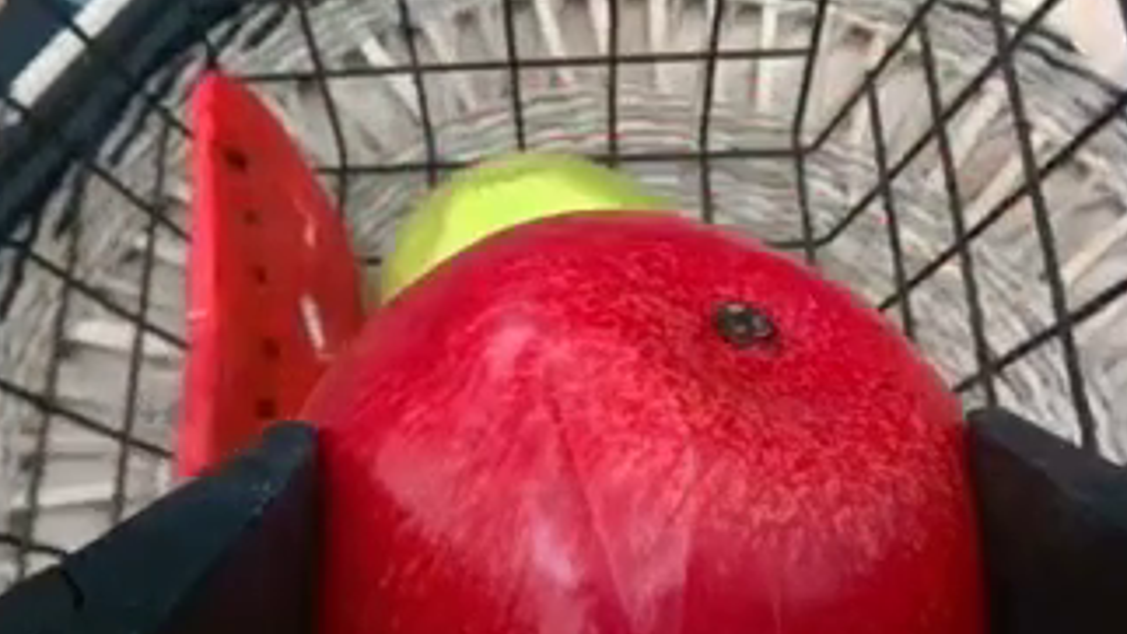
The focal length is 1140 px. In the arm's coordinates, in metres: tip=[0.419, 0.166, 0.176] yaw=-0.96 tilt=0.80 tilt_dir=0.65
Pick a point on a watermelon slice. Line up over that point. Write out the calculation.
Watermelon slice: pixel (253, 285)
Going straight down, the gripper lands at: (630, 474)
Error right in the image ≈ -0.074 m
Error up in the image ≈ 0.075 m
Image right, in the arm's axes = (cos(yaw), sin(yaw)) = (cos(-0.96), sin(-0.96)) = (0.574, -0.819)
Image up, in the arm's axes = (-sin(yaw), cos(yaw)) = (0.819, 0.574)
Move = error right × image right + error up × image up = -0.074 × (0.574, -0.819) + 0.075 × (0.819, 0.574) = (0.019, 0.104) m
Target = tip + move = (0.419, 0.166) + (0.019, 0.104) = (0.438, 0.270) m
Length of the move = √(0.019² + 0.104²) = 0.106 m
Lined up to begin with (within 0.02 m)? 0.106 ≥ 0.02, so no
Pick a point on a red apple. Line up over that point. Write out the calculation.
Red apple: pixel (642, 551)
Going straight down, the gripper lands at: (630, 474)
Error right in the image ≈ 0.000 m
Error up in the image ≈ -0.011 m
Image right, in the arm's axes = (cos(yaw), sin(yaw)) = (cos(-0.96), sin(-0.96)) = (0.574, -0.819)
Image up, in the arm's axes = (-sin(yaw), cos(yaw)) = (0.819, 0.574)
Move = error right × image right + error up × image up = 0.000 × (0.574, -0.819) + (-0.011) × (0.819, 0.574) = (-0.009, -0.006) m
Target = tip + move = (0.419, 0.166) + (-0.009, -0.006) = (0.410, 0.160) m
Length of the move = √((-0.009)² + (-0.006)²) = 0.011 m
Lined up to begin with (within 0.02 m)? 0.011 < 0.02, so yes
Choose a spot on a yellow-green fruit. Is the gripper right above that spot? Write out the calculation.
Yellow-green fruit: pixel (512, 194)
Going straight down, the gripper lands at: (630, 474)
Error right in the image ≈ -0.017 m
Error up in the image ≈ 0.091 m
Image right, in the arm's axes = (cos(yaw), sin(yaw)) = (cos(-0.96), sin(-0.96)) = (0.574, -0.819)
Image up, in the arm's axes = (-sin(yaw), cos(yaw)) = (0.819, 0.574)
Move = error right × image right + error up × image up = -0.017 × (0.574, -0.819) + 0.091 × (0.819, 0.574) = (0.065, 0.066) m
Target = tip + move = (0.419, 0.166) + (0.065, 0.066) = (0.484, 0.232) m
Length of the move = √(0.065² + 0.066²) = 0.093 m
Lined up (within 0.02 m)? 0.093 ≥ 0.02, so no
